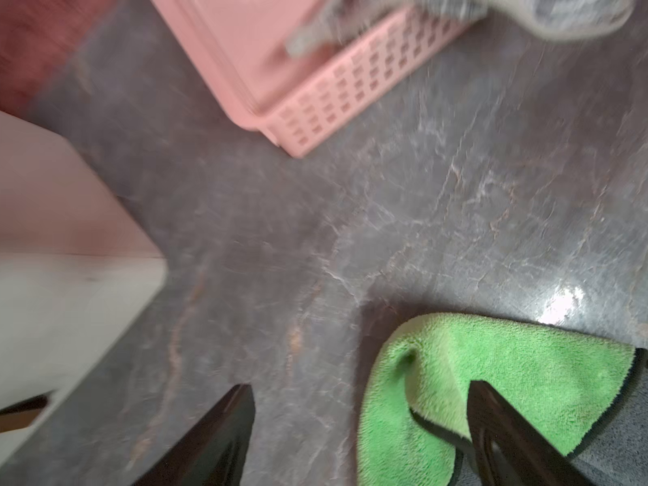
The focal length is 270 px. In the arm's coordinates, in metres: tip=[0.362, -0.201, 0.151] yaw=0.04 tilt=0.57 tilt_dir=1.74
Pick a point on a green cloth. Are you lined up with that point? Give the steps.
Green cloth: pixel (559, 373)
Where the gripper would land: (374, 319)
Error right in the image ≈ 0.140 m
Error up in the image ≈ -0.034 m
Image right, in the arm's axes = (cos(yaw), sin(yaw)) = (cos(0.04), sin(0.04)) = (0.999, 0.040)
Image up, in the arm's axes = (-sin(yaw), cos(yaw)) = (-0.040, 0.999)
Move = error right × image right + error up × image up = 0.140 × (0.999, 0.040) + (-0.034) × (-0.040, 0.999) = (0.141, -0.028) m
New position = tip + move = (0.362, -0.201) + (0.141, -0.028) = (0.503, -0.229) m
Length of the move = √(0.141² + (-0.028)²) = 0.144 m
Lined up (within 0.02 m)? 0.144 ≥ 0.02, so no
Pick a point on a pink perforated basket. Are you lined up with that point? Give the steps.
Pink perforated basket: pixel (291, 98)
Where the gripper would land: (374, 319)
Error right in the image ≈ -0.046 m
Error up in the image ≈ 0.141 m
Image right, in the arm's axes = (cos(yaw), sin(yaw)) = (cos(0.04), sin(0.04)) = (0.999, 0.040)
Image up, in the arm's axes = (-sin(yaw), cos(yaw)) = (-0.040, 0.999)
Move = error right × image right + error up × image up = -0.046 × (0.999, 0.040) + 0.141 × (-0.040, 0.999) = (-0.052, 0.139) m
New position = tip + move = (0.362, -0.201) + (-0.052, 0.139) = (0.310, -0.062) m
Length of the move = √((-0.052)² + 0.139²) = 0.148 m
Lined up (within 0.02 m)? 0.148 ≥ 0.02, so no
